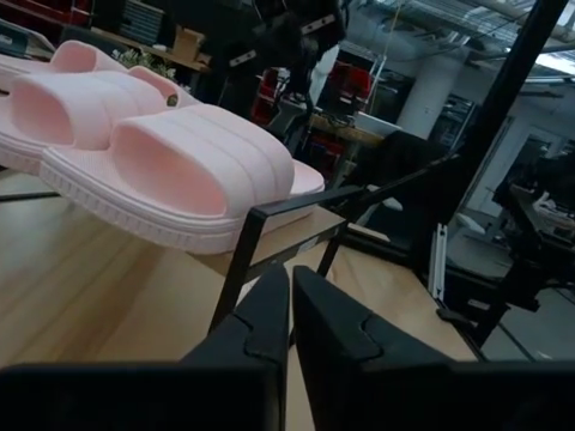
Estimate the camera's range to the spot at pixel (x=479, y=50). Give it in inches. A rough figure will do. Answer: 187 in
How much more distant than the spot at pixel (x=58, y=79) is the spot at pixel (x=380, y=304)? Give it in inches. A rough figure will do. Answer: 14 in
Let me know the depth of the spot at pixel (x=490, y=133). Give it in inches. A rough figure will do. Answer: 29 in
